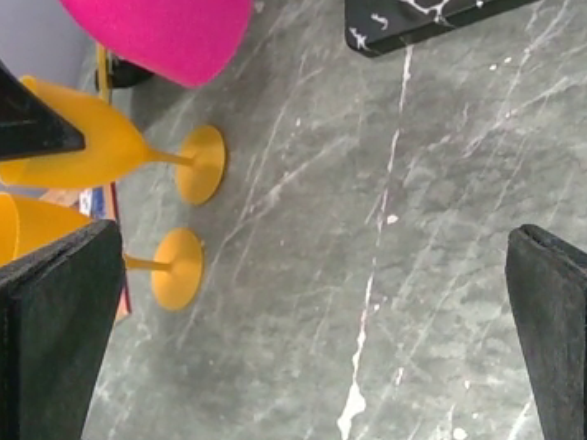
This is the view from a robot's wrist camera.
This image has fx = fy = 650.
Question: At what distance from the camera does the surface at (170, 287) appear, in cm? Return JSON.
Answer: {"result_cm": 60.3}

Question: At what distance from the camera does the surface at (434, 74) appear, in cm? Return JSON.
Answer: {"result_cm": 43.7}

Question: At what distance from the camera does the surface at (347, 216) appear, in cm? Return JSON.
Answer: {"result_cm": 47.3}

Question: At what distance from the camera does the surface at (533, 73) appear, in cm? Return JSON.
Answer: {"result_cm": 38.5}

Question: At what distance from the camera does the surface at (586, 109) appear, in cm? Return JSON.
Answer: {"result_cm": 35.8}

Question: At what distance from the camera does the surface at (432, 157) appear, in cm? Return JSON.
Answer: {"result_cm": 42.8}

